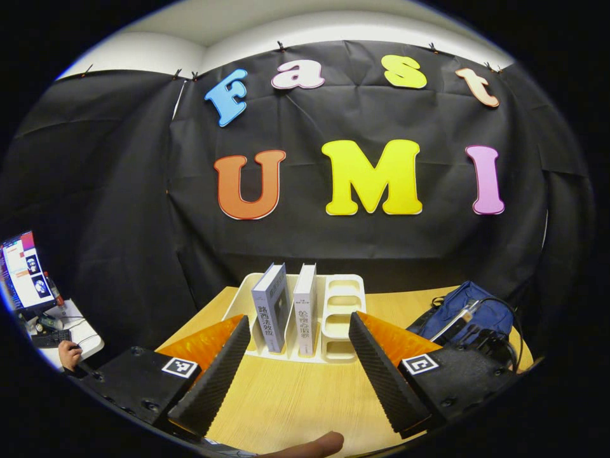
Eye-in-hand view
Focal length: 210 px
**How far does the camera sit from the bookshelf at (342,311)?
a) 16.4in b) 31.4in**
a

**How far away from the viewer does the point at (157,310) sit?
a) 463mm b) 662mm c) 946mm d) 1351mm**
b

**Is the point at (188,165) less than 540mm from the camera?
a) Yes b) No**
b

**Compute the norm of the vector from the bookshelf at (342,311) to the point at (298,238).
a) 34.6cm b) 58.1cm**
a

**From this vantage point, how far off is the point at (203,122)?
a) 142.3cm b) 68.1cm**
b

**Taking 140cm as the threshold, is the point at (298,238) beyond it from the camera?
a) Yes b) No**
b

